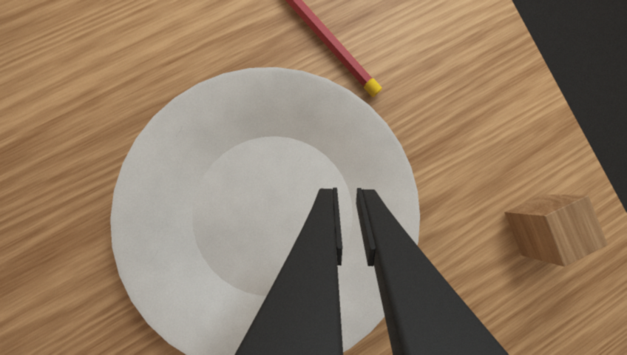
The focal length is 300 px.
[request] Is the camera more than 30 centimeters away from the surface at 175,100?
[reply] no
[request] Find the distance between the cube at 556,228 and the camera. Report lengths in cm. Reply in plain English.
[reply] Somewhere near 18.9 centimeters.
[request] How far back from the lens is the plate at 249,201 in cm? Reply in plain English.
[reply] About 19.6 centimeters.
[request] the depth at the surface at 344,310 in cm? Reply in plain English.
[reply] Estimated at 19.1 centimeters.
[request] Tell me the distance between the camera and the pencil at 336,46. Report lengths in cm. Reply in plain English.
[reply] It's about 20.4 centimeters away.
